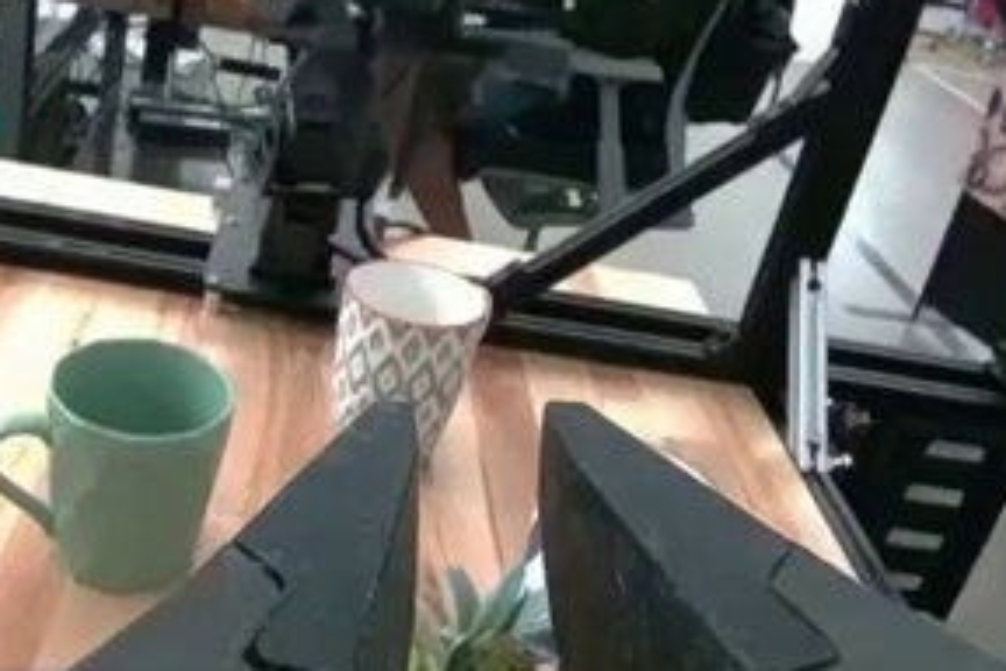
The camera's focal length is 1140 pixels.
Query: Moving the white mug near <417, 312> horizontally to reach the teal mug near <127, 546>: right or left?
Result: left
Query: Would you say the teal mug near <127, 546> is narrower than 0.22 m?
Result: yes
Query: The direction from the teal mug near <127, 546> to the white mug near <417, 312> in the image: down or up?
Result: up
